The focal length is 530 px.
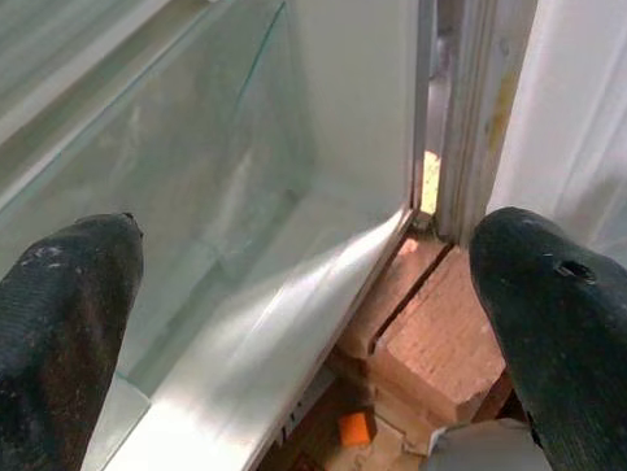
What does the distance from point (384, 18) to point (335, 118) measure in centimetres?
10.5

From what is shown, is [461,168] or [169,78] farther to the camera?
[461,168]

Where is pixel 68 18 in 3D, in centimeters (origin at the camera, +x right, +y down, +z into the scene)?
(-11.2, -9.9, 22.9)

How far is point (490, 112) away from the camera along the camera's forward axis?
0.323 metres

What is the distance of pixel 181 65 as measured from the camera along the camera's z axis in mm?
270

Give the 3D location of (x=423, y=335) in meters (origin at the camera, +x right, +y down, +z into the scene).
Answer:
(0.090, 0.082, 0.446)

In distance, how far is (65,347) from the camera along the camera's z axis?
0.065 meters

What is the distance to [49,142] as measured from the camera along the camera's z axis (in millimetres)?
220

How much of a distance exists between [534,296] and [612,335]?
15 mm

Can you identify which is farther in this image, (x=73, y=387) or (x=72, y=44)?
(x=72, y=44)

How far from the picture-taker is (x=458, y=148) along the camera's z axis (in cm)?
36.9

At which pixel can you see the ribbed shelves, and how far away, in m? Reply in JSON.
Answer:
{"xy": [14, 47], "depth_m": 0.221}

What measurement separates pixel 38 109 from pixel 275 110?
20.1 cm

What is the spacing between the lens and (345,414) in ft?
1.946

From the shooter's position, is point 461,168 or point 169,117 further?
point 461,168

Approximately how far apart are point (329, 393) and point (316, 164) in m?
0.287

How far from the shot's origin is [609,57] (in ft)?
0.783

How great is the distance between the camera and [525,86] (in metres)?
0.297
